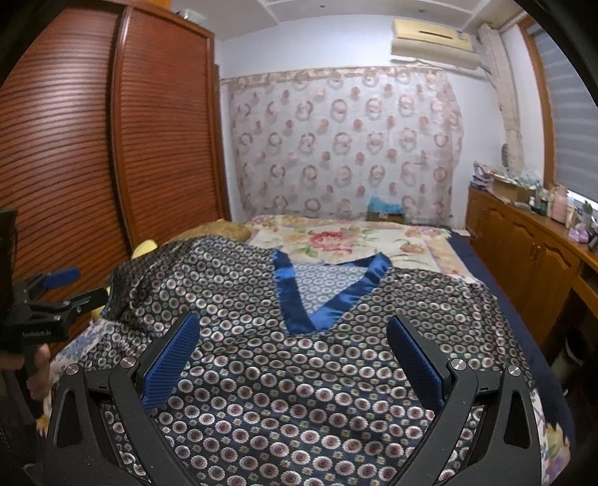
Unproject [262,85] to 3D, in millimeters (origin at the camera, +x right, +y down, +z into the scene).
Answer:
(-304, -1599, 1835)

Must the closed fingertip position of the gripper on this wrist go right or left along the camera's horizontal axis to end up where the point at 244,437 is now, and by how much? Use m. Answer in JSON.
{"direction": "left", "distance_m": 0.046}

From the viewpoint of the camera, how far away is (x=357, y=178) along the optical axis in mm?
1999

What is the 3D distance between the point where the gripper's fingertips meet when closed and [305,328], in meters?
0.18

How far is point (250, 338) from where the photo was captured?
0.901 ft

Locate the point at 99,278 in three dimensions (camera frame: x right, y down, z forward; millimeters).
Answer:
(-751, 117, 656)

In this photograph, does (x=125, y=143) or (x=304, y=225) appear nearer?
(x=125, y=143)

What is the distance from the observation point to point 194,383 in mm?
208

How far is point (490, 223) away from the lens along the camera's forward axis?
1324mm

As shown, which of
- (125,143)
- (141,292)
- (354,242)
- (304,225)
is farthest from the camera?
(304,225)

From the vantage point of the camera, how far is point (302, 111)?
1.87 m

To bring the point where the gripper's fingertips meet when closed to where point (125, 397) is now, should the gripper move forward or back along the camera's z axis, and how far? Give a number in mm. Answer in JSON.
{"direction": "back", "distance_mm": 84}

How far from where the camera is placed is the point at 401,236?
4.081ft

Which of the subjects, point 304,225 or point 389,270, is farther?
point 304,225

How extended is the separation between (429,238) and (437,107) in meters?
1.34

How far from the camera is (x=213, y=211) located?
1.35 m

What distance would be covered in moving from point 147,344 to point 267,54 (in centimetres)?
252.6

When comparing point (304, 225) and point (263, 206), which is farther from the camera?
point (263, 206)

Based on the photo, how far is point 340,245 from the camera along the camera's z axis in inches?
47.49

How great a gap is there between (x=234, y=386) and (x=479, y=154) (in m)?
2.51

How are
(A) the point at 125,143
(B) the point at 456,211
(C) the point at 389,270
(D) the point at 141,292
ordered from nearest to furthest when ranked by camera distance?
(D) the point at 141,292 → (C) the point at 389,270 → (A) the point at 125,143 → (B) the point at 456,211

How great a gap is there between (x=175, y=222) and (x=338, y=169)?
4.968 feet

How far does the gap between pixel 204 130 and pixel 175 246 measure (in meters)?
1.05

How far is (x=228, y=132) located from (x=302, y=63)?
104.2 centimetres

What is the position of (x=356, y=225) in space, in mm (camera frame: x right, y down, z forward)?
(410, -146, 1453)

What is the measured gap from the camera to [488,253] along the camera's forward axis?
4.468ft

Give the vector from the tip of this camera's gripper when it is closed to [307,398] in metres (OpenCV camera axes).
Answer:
(0.012, 0.111, 0.062)
